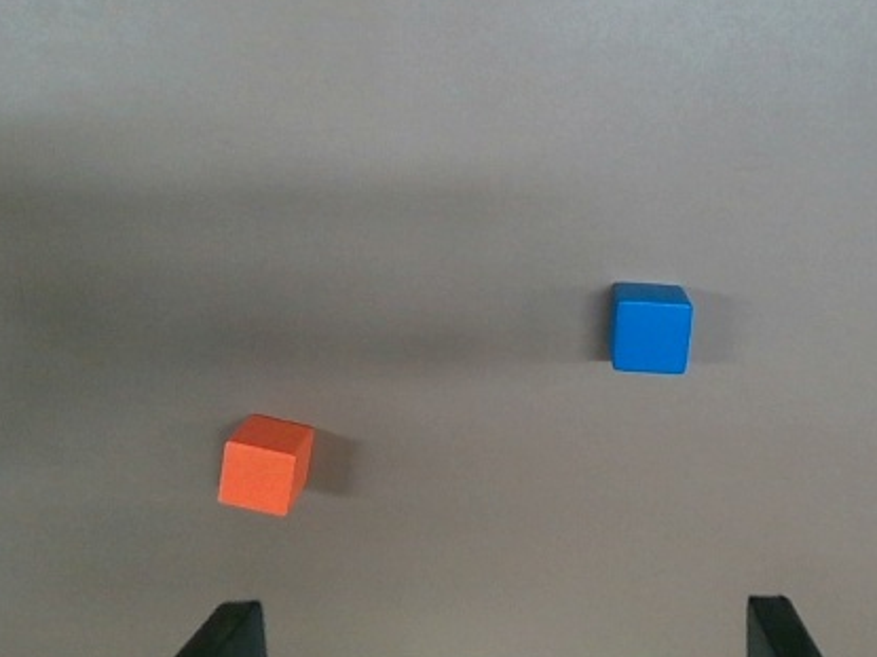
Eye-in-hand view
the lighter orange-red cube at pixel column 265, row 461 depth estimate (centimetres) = 56.7
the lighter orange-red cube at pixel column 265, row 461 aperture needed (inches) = 2.3
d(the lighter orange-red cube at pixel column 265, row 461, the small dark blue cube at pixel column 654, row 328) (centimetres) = 28.4
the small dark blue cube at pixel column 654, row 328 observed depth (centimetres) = 53.5
